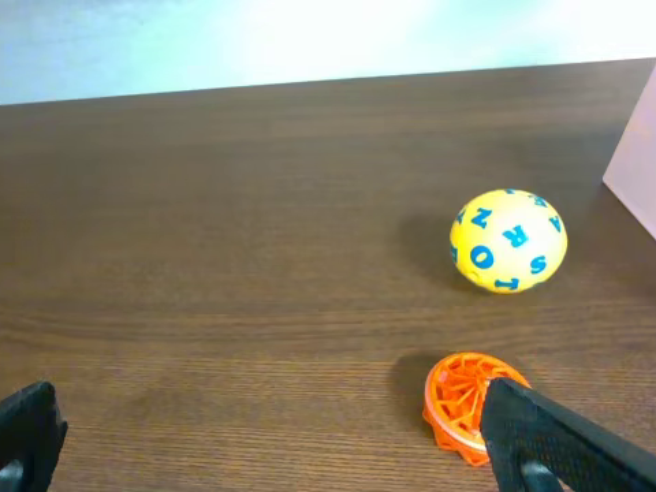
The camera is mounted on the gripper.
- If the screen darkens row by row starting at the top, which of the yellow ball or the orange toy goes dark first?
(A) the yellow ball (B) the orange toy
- A
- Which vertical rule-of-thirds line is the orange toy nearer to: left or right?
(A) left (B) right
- B
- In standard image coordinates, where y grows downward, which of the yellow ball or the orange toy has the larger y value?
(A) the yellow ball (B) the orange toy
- B
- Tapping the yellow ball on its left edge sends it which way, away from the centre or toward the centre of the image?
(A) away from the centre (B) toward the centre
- A
